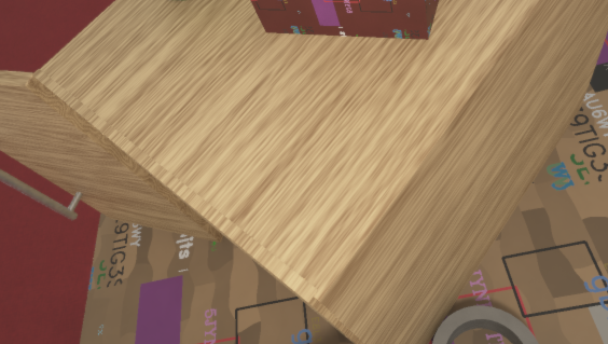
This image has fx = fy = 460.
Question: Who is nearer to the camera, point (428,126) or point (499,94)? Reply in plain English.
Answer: Looking at point (428,126) and point (499,94), the camera sits closer to point (428,126).

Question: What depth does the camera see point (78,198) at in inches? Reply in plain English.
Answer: From where the picture was taken, point (78,198) is about 24.2 inches away.

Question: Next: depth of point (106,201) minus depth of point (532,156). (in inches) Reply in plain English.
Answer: The range offset of point (106,201) beyond point (532,156) is 5.9 inches.

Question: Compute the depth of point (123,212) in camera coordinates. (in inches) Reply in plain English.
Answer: The picture puts point (123,212) at a depth of 25.7 inches.

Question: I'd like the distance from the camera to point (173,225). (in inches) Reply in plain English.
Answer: Seen from the camera, point (173,225) lies at a depth of 24.9 inches.

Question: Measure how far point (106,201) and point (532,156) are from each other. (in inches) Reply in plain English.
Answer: The distance of point (106,201) from point (532,156) is about 20.5 inches.

